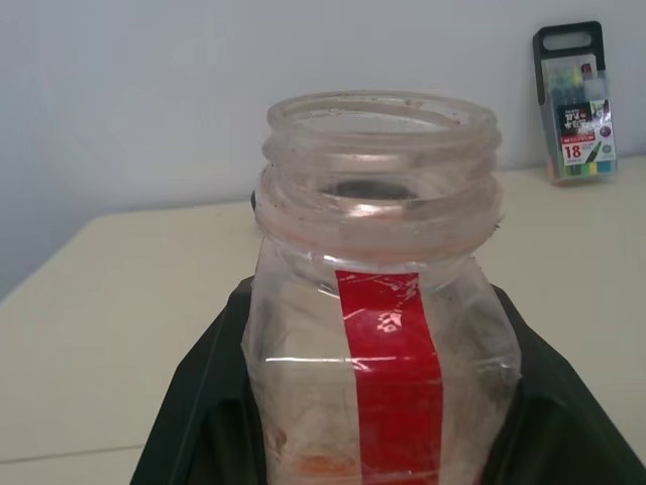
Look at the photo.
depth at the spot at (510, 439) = 0.06 m
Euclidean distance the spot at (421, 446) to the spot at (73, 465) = 0.24 m
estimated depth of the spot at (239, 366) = 0.06 m
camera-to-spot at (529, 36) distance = 0.51 m
